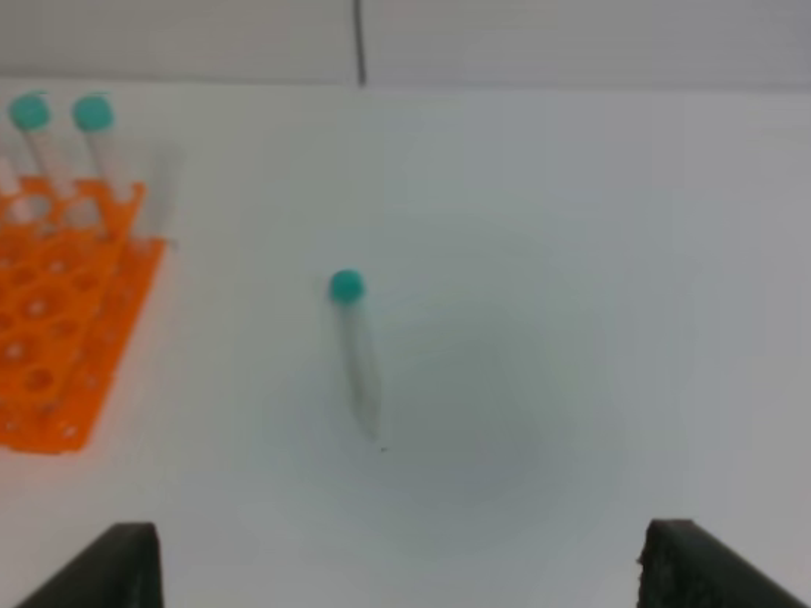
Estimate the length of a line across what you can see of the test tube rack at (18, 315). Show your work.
True span ≈ 16.0 cm
Opposite edges: (18, 449), (33, 177)
Apparent span = √((33 - 18)² + (449 - 177)²) = 272 px
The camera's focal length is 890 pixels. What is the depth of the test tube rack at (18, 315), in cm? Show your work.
Depth = focal length × true span / apparent span = 890 × 16.0 / 272 = 52.4 cm
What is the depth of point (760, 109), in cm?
65.9
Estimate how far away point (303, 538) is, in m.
0.44
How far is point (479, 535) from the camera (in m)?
0.44
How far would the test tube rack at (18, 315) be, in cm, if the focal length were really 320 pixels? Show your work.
Depth = focal length × true span / apparent span = 320 × 16.0 / 272 = 18.8 cm
